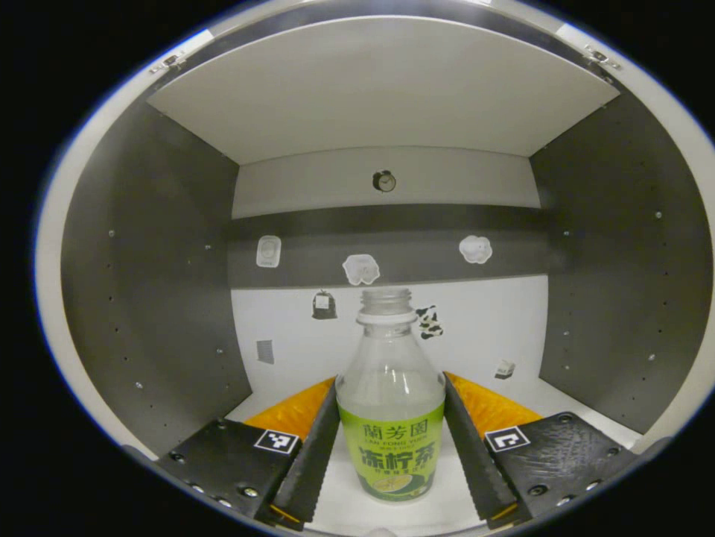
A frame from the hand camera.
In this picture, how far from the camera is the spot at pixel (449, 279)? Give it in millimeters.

285

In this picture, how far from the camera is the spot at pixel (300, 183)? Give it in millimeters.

302

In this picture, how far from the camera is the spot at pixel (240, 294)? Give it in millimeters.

305

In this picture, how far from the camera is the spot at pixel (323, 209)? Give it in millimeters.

298

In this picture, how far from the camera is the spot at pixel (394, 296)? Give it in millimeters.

119

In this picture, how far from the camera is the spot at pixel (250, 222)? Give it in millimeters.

306

